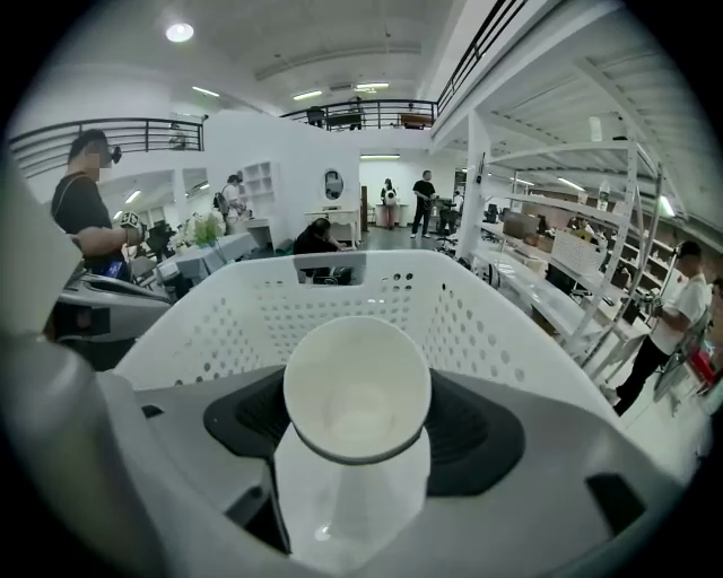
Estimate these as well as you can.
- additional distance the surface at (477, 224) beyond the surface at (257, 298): 6.2 feet
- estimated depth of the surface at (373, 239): 12.8 feet
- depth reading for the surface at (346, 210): 9.7 feet
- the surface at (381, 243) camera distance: 12.0 feet
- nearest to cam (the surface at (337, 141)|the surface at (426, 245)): The surface at (337, 141)
